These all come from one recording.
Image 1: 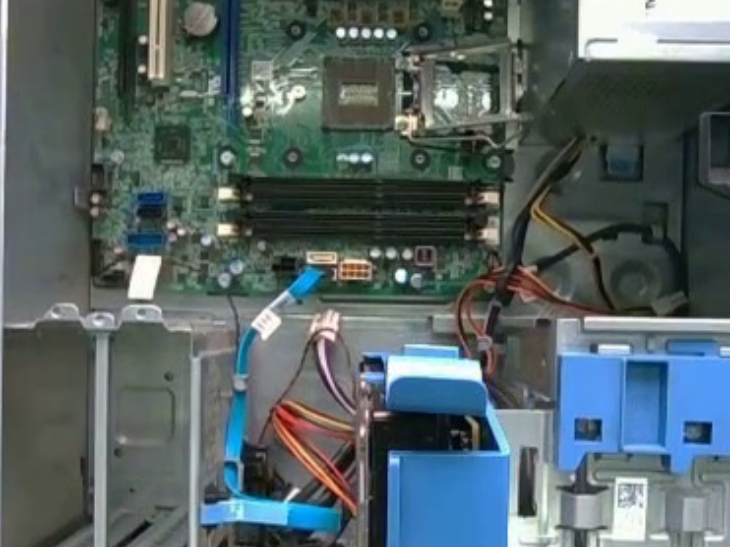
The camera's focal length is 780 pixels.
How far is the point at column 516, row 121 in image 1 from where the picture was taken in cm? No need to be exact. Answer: around 44 cm
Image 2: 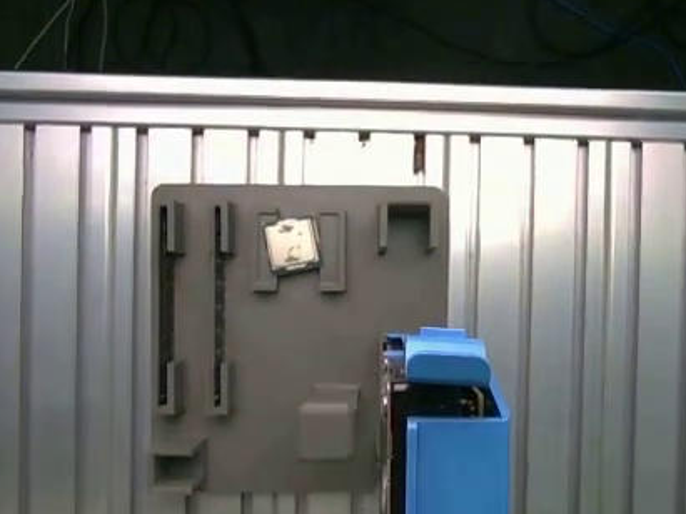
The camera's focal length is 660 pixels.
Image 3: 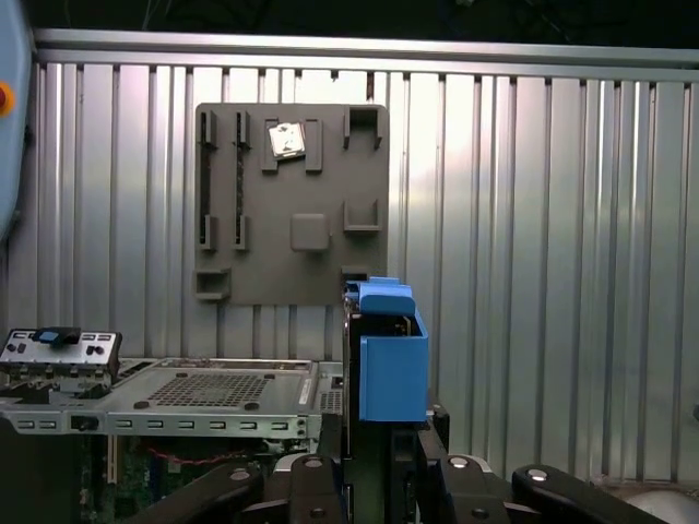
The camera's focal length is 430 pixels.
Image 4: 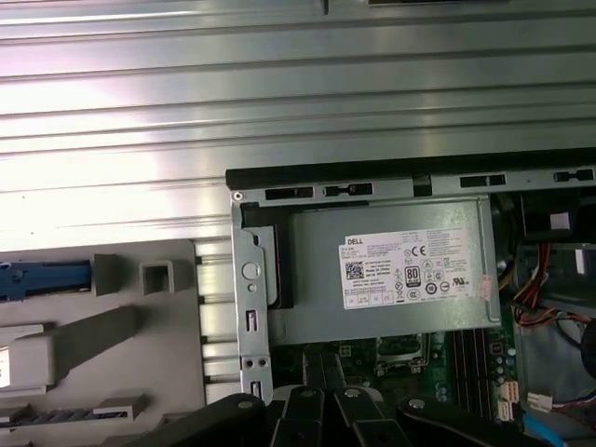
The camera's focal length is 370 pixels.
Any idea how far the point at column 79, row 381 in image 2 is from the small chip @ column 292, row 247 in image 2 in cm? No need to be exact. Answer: around 18 cm
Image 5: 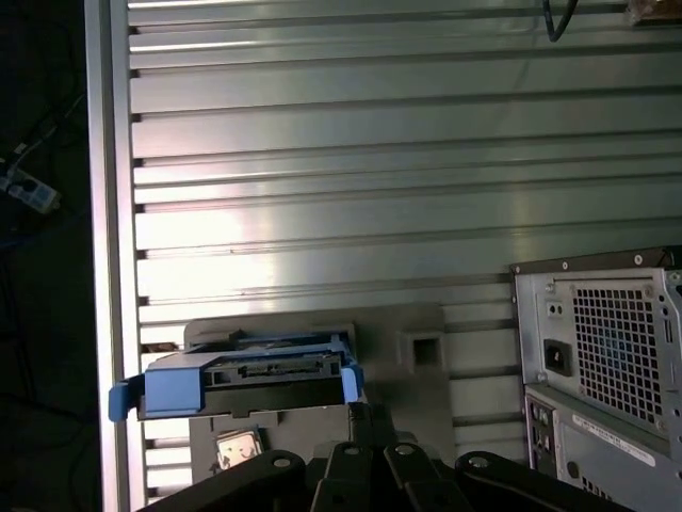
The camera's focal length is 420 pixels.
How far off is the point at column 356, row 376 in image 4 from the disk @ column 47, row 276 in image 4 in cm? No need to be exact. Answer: around 27 cm
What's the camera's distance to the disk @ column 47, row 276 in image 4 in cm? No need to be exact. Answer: around 27 cm
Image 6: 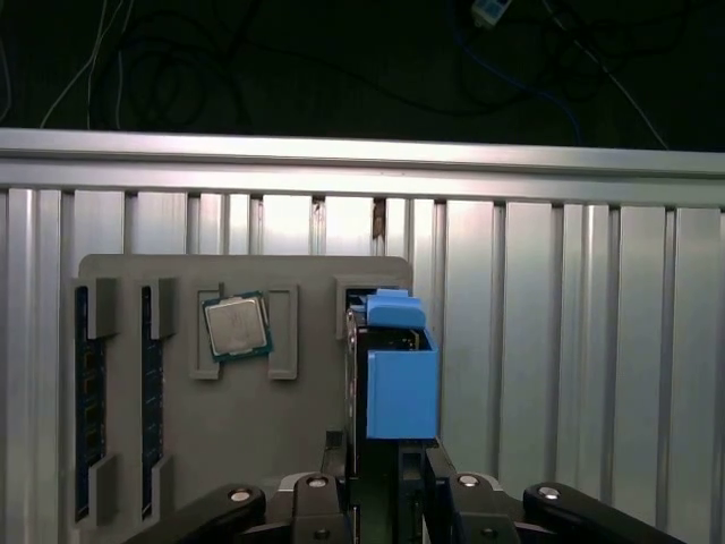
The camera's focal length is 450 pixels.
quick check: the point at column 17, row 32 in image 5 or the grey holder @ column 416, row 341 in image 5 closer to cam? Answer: the grey holder @ column 416, row 341 in image 5
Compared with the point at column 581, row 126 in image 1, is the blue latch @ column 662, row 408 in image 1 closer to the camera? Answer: yes
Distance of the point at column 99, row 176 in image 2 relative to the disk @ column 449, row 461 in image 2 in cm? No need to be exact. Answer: around 43 cm
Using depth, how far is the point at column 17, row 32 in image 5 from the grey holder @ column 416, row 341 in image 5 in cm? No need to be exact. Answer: around 151 cm
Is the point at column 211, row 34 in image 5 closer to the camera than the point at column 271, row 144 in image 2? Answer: yes
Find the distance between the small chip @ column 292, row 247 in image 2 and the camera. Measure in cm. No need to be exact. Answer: around 46 cm
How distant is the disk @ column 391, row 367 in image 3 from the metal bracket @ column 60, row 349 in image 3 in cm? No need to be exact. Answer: around 33 cm
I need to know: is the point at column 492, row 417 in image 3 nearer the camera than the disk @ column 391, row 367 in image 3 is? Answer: no
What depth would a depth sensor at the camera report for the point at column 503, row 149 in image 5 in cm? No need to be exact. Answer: around 37 cm
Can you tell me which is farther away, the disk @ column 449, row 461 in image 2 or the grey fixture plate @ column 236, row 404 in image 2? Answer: the grey fixture plate
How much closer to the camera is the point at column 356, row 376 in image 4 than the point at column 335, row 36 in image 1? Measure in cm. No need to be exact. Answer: 12 cm
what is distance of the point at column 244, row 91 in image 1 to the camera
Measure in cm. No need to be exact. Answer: around 47 cm
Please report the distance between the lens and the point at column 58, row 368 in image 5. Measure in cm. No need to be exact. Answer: around 115 cm
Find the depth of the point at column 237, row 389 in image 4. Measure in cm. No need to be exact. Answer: around 36 cm
